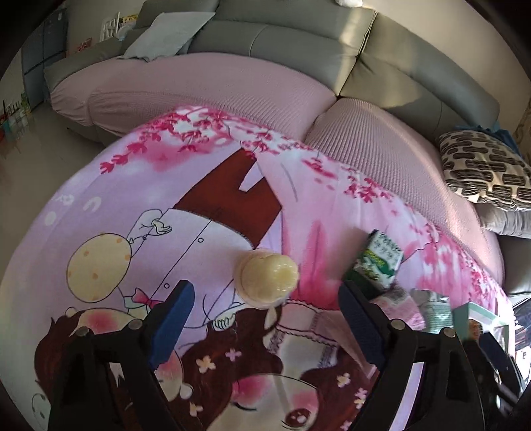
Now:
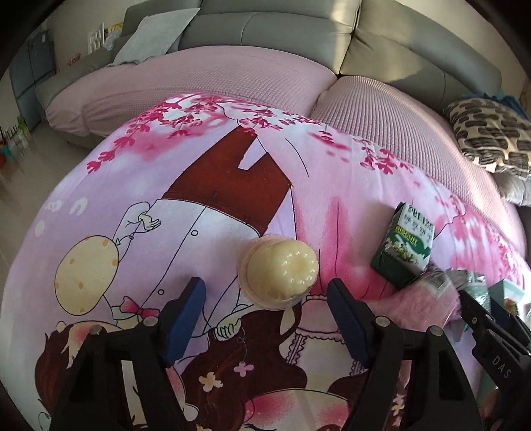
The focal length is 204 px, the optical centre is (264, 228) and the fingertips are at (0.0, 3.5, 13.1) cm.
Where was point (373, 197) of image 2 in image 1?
[351, 222]
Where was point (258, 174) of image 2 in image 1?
[255, 196]
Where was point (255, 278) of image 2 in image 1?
[248, 282]
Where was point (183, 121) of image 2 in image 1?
[191, 135]
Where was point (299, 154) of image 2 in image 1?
[291, 180]
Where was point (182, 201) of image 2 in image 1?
[191, 213]
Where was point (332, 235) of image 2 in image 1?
[311, 253]
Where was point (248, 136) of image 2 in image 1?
[248, 159]
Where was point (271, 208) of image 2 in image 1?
[264, 226]
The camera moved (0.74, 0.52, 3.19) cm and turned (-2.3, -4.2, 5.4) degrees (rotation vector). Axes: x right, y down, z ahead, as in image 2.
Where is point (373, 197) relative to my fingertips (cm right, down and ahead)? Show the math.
Same point in image 1: (351, 222)
Lens distortion: too large to triangulate
Depth: about 17.0 cm
Right of the camera: about 10.2 cm
Down from the camera: about -2.9 cm
From the fingertips = (right, down, depth) - fingertips = (10.2, -2.9, 17.0) - (0.0, 3.5, 13.1) = (10.2, -6.4, 3.9) cm
Between the fingers? no
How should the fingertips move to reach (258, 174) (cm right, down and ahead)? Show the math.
Same point in image 1: (255, 196)
Lens distortion: too large to triangulate
Depth: about 15.9 cm
Right of the camera = (x - centre x) * depth / focal length = (258 - 264) * 15.9 / 204 = -0.5 cm
Down from the camera = (y - centre y) * depth / focal length = (174 - 228) * 15.9 / 204 = -4.2 cm
From the fingertips = (right, down, depth) - fingertips = (-0.5, -4.2, 15.9) - (0.0, 3.5, 13.1) = (-0.5, -7.7, 2.8) cm
Between the fingers? no
